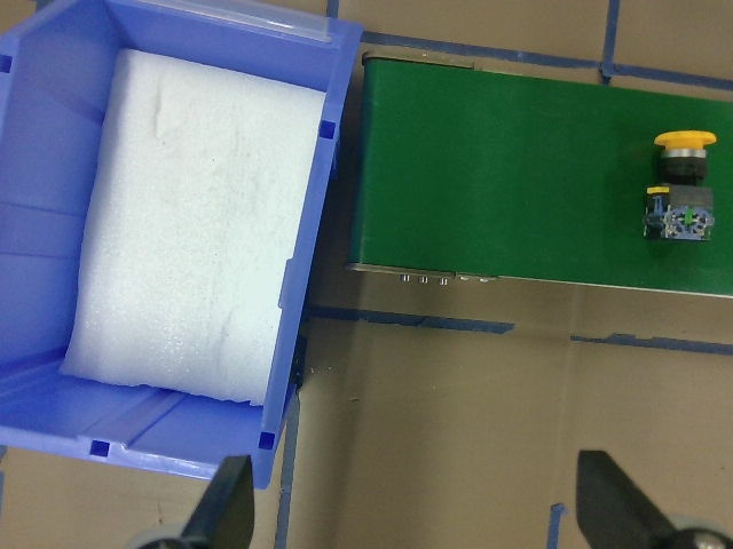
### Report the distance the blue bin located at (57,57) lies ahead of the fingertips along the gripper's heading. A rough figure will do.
The along-axis distance from the fingertips to the blue bin located at (57,57) works out to 20 cm.

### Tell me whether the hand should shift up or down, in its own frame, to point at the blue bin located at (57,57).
For pointing at the blue bin located at (57,57), the required vertical shift in the gripper frame is up.

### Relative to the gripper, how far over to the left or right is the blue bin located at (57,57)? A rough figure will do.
The sideways correction needed to align the end effector with the blue bin located at (57,57) is 22 cm to the left.

